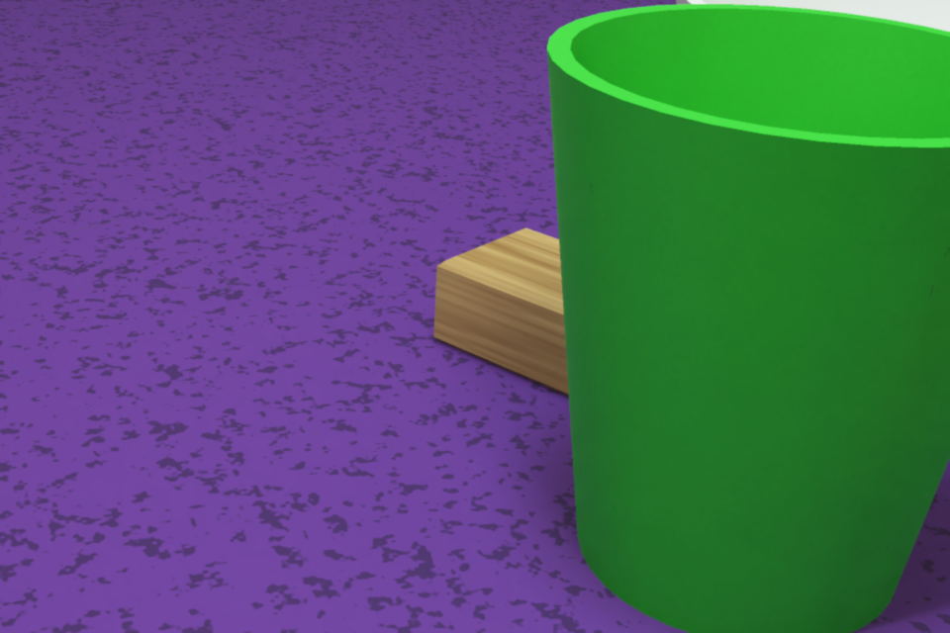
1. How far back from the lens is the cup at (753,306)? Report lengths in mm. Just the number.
162
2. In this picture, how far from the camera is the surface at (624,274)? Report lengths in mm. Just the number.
171
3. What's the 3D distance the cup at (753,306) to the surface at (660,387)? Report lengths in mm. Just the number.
19
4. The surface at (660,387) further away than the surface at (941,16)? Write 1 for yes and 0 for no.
0
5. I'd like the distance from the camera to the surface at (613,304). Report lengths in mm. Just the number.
176
